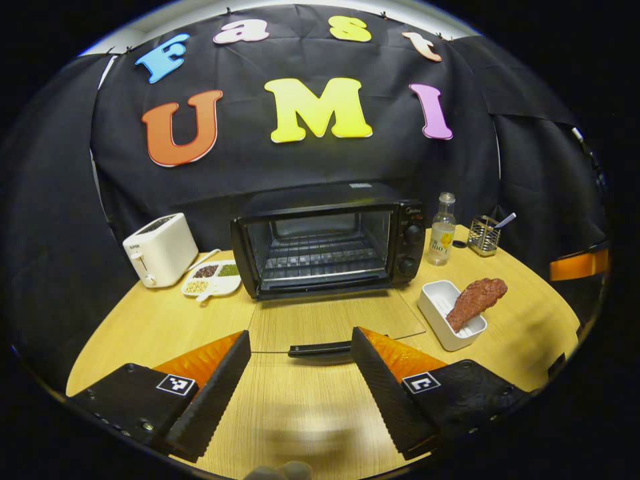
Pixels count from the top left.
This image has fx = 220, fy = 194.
Looking at pixel 169,219 and the handle at 319,349, what sits nearer the lens is the handle at 319,349.
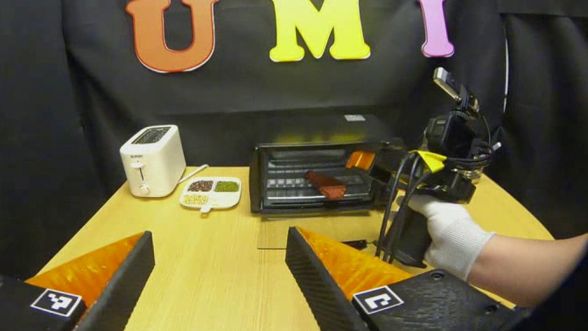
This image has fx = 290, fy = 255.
Looking at pixel 300,94 and the toaster at 152,159, what sits nearer the lens is the toaster at 152,159.
